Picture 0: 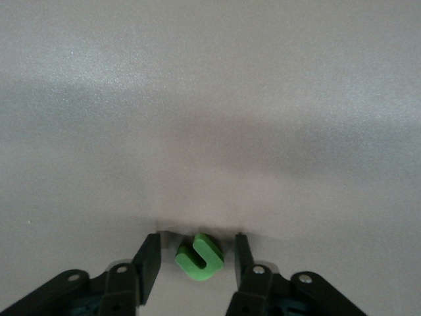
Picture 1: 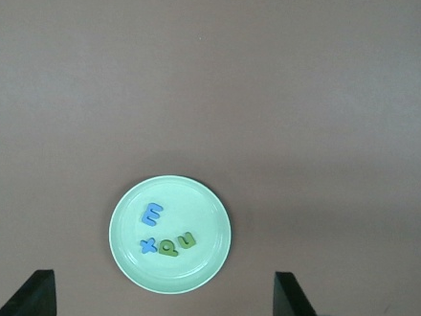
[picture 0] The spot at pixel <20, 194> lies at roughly 6.2 inches from the camera.
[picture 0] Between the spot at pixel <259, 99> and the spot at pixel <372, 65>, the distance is 2.4 inches.
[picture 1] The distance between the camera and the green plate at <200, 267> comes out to 24.8 inches.
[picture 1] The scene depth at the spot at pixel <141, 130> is 24.0 inches.
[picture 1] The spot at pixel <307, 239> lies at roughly 25.5 inches from the camera.
